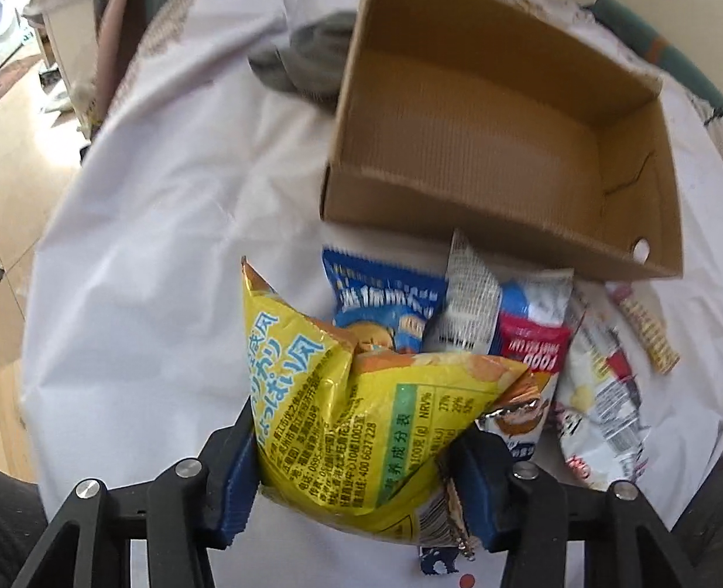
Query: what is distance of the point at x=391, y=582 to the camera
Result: 142 millimetres
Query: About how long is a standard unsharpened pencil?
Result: A standard unsharpened pencil is about 19 centimeters (7.5 inches) long.
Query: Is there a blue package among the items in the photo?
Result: Yes, there is one
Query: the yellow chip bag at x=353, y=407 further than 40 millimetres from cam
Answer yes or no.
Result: yes
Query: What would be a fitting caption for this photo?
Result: Gripper holding a yellow snack bag
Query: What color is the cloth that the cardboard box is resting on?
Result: White
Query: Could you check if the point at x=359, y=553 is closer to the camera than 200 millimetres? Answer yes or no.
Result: yes
